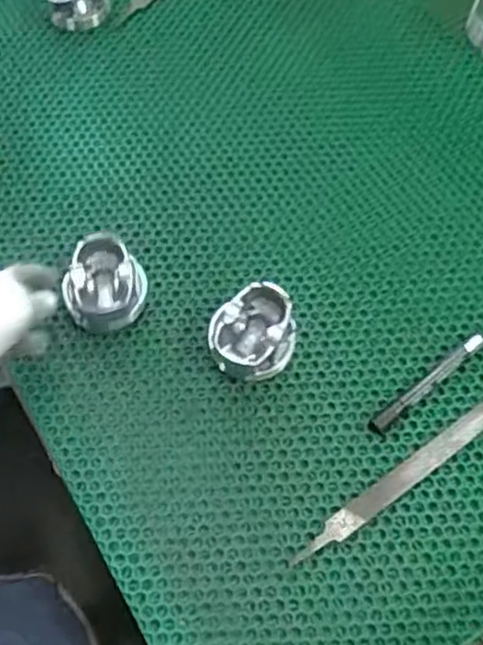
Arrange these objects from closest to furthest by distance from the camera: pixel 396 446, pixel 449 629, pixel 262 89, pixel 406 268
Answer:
pixel 449 629
pixel 396 446
pixel 406 268
pixel 262 89

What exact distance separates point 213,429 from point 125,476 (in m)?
0.089

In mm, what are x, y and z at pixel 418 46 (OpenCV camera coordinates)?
(210, -331, 795)

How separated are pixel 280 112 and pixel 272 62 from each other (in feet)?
0.259

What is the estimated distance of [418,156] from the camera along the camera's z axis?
73.5 cm

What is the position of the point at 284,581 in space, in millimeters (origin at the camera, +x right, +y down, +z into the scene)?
(35, 213, 561)

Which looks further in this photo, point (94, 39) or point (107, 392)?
point (94, 39)

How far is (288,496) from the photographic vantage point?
58.9 cm

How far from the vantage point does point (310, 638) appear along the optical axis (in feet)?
1.792

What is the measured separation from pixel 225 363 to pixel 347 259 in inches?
6.62

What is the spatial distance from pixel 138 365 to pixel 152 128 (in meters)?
0.285

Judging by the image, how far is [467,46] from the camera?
2.597ft

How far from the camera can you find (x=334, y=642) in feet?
1.790

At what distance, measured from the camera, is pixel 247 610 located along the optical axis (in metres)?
0.554

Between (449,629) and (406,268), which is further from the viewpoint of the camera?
(406,268)

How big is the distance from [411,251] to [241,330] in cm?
20.0

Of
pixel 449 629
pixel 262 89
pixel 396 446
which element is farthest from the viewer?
pixel 262 89

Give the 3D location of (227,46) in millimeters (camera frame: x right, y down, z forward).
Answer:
(-19, -339, 804)

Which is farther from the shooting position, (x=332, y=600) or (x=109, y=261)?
(x=109, y=261)

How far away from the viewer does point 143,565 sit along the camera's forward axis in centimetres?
56.8

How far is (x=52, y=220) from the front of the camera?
70.1cm

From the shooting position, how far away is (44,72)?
2.559 ft

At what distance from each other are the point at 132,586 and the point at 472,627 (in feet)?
0.905
